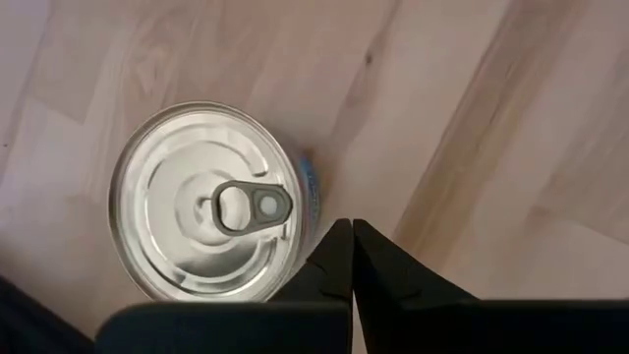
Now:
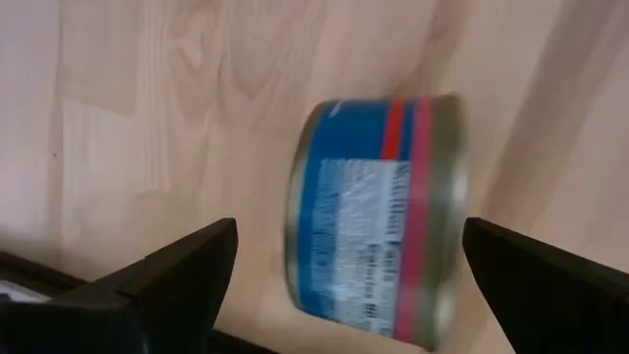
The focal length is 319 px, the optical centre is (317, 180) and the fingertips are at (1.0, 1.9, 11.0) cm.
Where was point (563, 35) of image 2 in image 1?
[461, 123]
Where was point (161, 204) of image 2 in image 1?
[86, 210]
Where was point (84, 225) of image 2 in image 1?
[15, 217]
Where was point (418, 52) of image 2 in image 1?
[333, 117]
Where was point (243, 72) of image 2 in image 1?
[183, 102]
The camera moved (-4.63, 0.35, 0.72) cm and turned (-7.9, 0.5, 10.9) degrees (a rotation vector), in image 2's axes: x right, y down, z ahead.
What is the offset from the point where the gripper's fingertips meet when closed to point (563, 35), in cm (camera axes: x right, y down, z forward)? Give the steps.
In image 1: (461, 123)
Lens distortion: small
Without the rotation = (461, 123) rotated by (7.9, -0.5, -10.9) degrees = (445, 49)
Shift in x = 445 - 563 = -118 px
Pixels from centre = 445 - 317 = 128 px
Depth = (focal length * move right - pixels from centre * move ahead) / shift = (319 * (-4.63) - 128 * 0.72) / (-118) = (-1476.97 - 92.16) / (-118) = -1569.13 / (-118) = 13.3 cm
Right of the camera ≈ 10.4 cm
Down from the camera ≈ -6.1 cm
Offset = (right, down, depth) - fingertips = (10.4, -6.1, 13.3) - (1.0, 1.9, 11.0) = (9.4, -8.0, 2.3) cm
Between the fingers? no
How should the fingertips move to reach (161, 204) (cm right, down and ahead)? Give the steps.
In image 1: (86, 210)
Lens distortion: small
Without the rotation = (86, 210) rotated by (7.9, -0.5, -10.9) degrees = (90, 209)
Shift in x = 90 - 161 = -71 px
Pixels from centre = 90 - 317 = -227 px
Depth = (focal length * move right - pixels from centre * move ahead) / shift = (319 * (-4.63) - (-227) * 0.72) / (-71) = (-1476.97 - (-163.44)) / (-71) = -1313.53 / (-71) = 18.5 cm
Right of the camera = (x - centre x) * depth / focal length = (161 - 317) * 18.5 / 319 = -9.0 cm
Down from the camera = (y - centre y) * depth / focal length = (204 - 180) * 18.5 / 319 = 1.4 cm
Offset = (right, down, depth) - fingertips = (-9.0, 1.4, 18.5) - (1.0, 1.9, 11.0) = (-10.0, -0.5, 7.5) cm
Between the fingers? no
